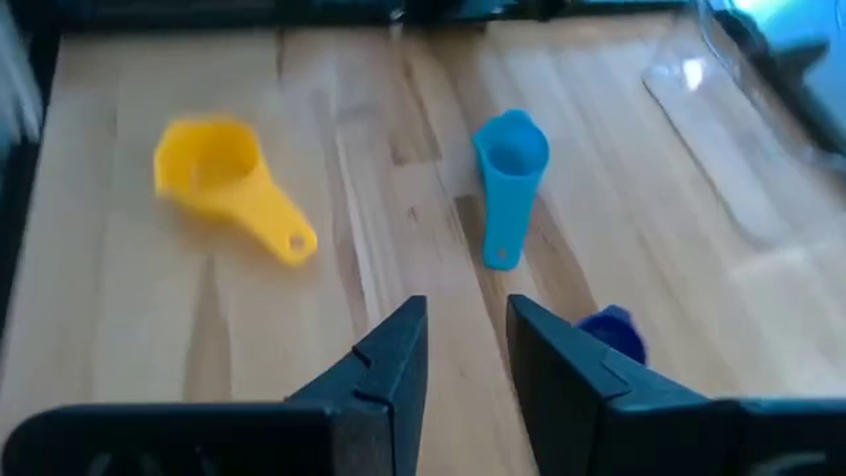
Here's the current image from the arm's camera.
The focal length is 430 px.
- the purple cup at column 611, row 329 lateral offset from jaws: 122 mm to the right
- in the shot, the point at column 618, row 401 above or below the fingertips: below
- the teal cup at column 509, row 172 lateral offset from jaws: 58 mm to the right
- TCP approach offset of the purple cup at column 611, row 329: 175 mm
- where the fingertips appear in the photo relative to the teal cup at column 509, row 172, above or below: below
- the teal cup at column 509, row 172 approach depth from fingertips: 278 mm
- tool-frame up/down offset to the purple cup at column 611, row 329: 117 mm down
